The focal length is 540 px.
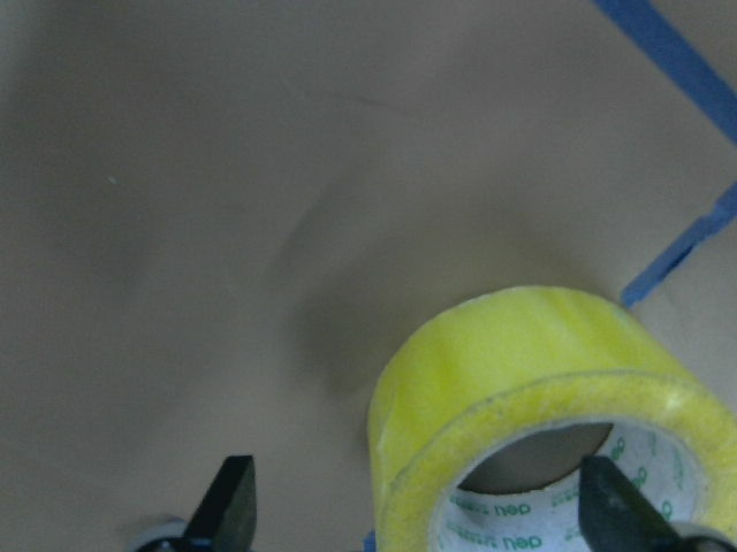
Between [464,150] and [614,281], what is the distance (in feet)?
0.24

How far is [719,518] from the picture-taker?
17.0 cm

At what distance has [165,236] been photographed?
17.0 cm

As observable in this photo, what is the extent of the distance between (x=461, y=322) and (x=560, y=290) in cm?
3.7

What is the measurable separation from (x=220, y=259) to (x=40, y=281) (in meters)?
0.06

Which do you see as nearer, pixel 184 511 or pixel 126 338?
pixel 126 338

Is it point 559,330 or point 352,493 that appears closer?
point 559,330

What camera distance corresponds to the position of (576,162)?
169mm

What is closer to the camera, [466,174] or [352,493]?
[466,174]

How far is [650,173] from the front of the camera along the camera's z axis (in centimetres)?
17.2

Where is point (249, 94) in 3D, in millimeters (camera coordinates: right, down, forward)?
(-37, -51, 154)

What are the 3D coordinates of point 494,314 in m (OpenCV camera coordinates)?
(0.038, 0.013, 0.176)

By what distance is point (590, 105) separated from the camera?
0.530 ft

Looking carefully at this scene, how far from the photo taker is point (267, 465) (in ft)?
0.70

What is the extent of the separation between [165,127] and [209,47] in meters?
0.03

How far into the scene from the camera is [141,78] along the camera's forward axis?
150 millimetres

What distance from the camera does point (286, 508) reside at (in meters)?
0.23

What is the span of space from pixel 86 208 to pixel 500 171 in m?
0.13

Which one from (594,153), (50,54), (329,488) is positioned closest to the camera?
(50,54)

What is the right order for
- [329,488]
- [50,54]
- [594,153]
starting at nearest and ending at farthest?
[50,54], [594,153], [329,488]

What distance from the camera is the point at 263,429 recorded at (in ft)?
0.68

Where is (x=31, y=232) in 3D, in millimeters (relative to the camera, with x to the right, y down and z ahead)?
(-108, -13, 167)

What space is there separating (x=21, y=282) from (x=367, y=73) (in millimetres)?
129
